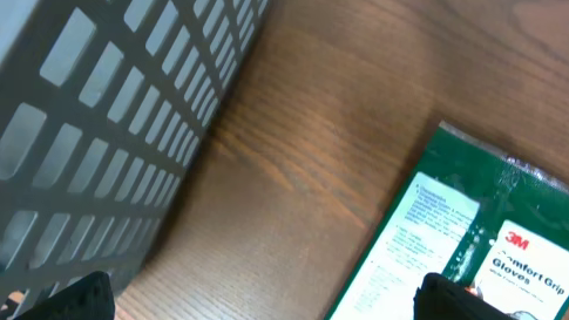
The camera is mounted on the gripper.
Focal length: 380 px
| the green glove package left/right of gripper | right |
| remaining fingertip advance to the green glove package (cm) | 16 |
